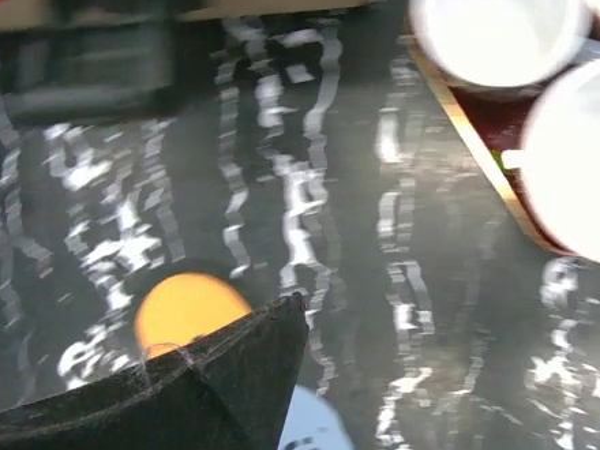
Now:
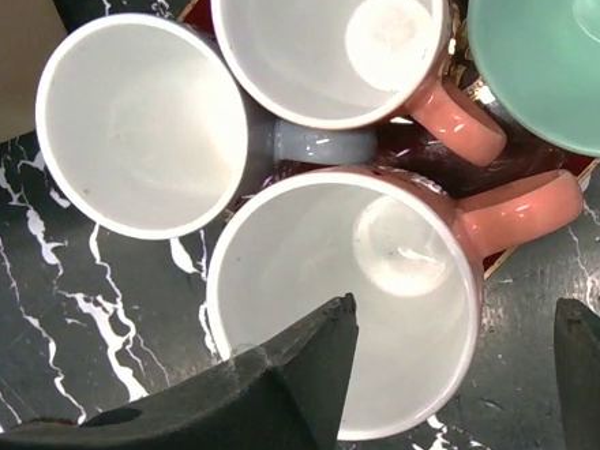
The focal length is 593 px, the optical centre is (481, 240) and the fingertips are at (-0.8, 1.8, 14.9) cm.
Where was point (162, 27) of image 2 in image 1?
out of view
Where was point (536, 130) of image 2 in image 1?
out of view
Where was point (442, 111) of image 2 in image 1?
out of view
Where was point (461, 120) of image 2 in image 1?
out of view
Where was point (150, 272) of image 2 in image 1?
[359, 152]
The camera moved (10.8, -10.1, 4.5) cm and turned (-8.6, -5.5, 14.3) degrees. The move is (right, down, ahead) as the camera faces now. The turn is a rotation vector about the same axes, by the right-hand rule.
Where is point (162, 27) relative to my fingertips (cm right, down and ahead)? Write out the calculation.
In image 1: out of view, so can't triangulate
Depth by eye ≈ 17.4 cm
Right of the camera = (x - centre x) * depth / focal length = (162 - 481) * 17.4 / 593 = -9.4 cm
Down from the camera = (y - centre y) * depth / focal length = (27 - 240) * 17.4 / 593 = -6.2 cm
Offset = (right, down, depth) - fingertips = (-9.4, -6.2, 17.4) - (-0.8, 1.8, 14.9) = (-8.6, -8.0, 2.5) cm
Between the fingers? no
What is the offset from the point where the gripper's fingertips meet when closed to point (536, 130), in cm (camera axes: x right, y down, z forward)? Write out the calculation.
In image 1: out of view, so can't triangulate
Depth by eye ≈ 20.8 cm
Right of the camera = (x - centre x) * depth / focal length = (536 - 481) * 20.8 / 593 = 1.9 cm
Down from the camera = (y - centre y) * depth / focal length = (130 - 240) * 20.8 / 593 = -3.9 cm
Offset = (right, down, depth) - fingertips = (1.9, -3.9, 20.8) - (-0.8, 1.8, 14.9) = (2.7, -5.7, 5.9) cm
Between the fingers? no
